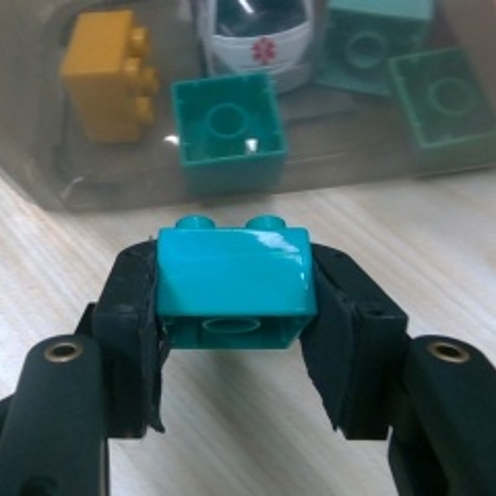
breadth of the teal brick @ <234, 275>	2.9 centimeters
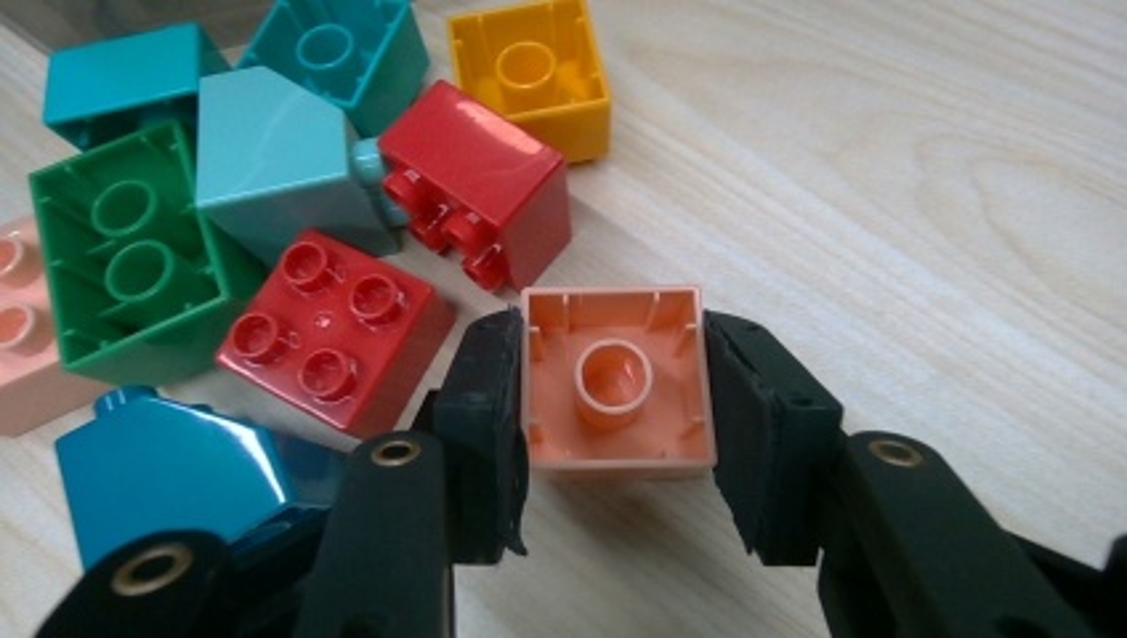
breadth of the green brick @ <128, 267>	3.4 centimeters
